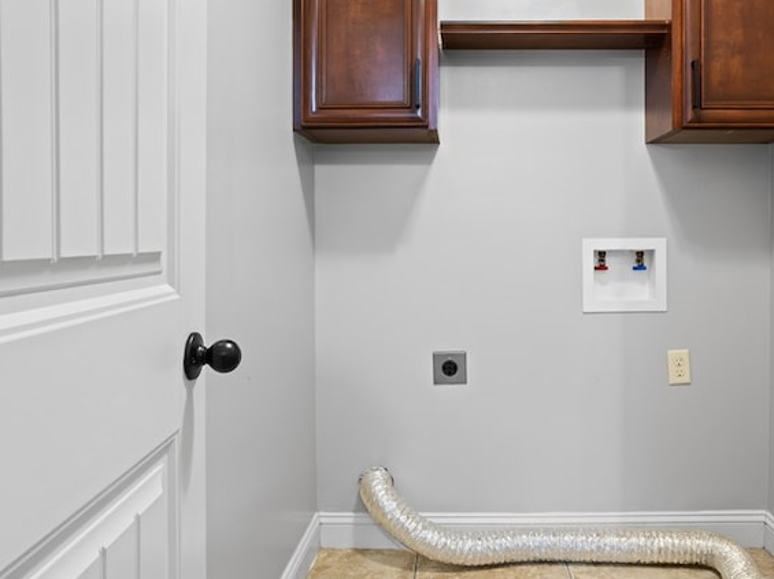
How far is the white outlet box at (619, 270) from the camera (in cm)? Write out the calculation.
Opposite edges: (582, 275), (667, 275)
True span: about 29.6 cm
Span in the image = 667 - 582 = 85 px
Focal length: about 790 px
Distance = focal length * true span / span in the image = 790 * 29.6 / 85 = 275.1 cm
